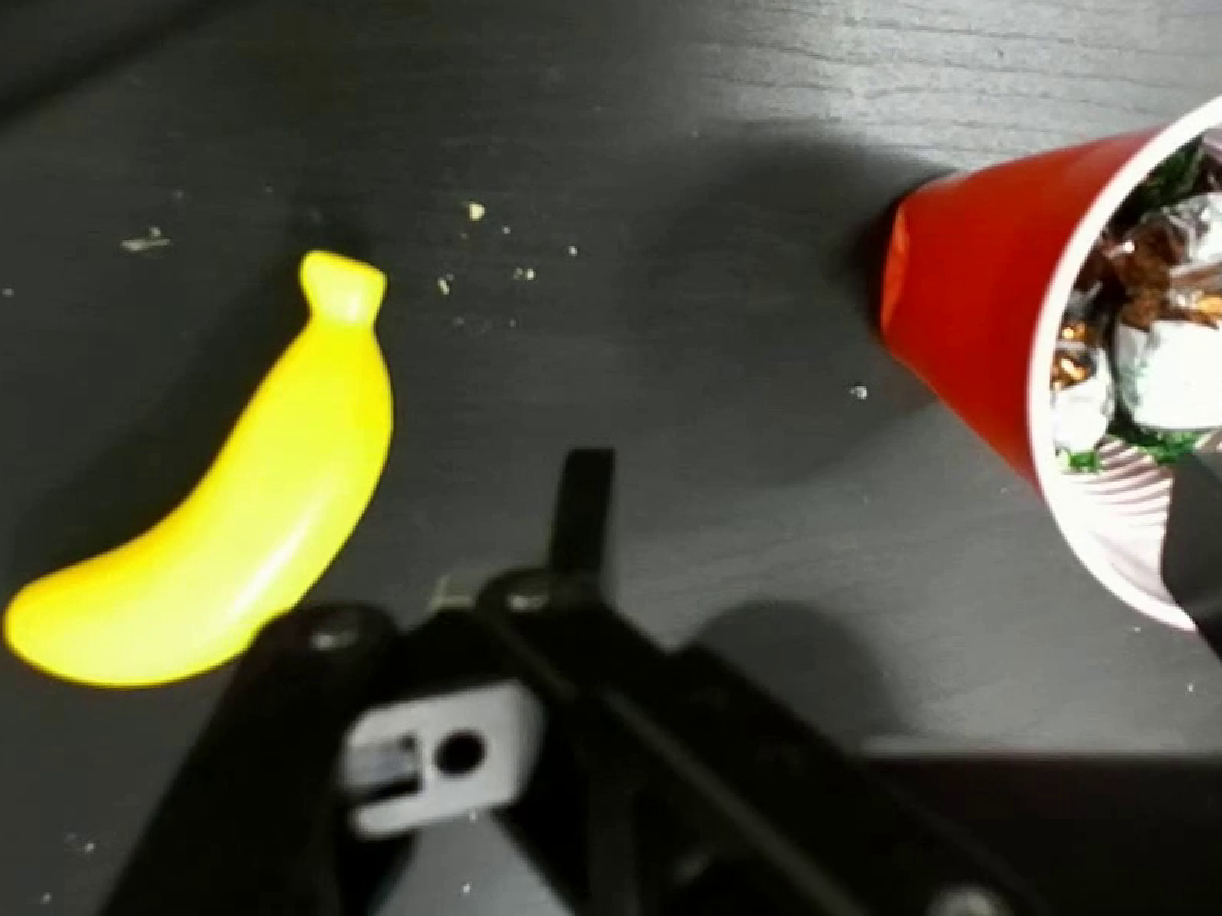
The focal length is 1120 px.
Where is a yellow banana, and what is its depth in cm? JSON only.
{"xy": [230, 505], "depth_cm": 21.0}
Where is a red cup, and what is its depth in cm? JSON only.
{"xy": [994, 294], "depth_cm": 16.1}
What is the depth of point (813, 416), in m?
0.252
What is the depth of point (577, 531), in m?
0.132
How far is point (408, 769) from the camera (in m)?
0.113
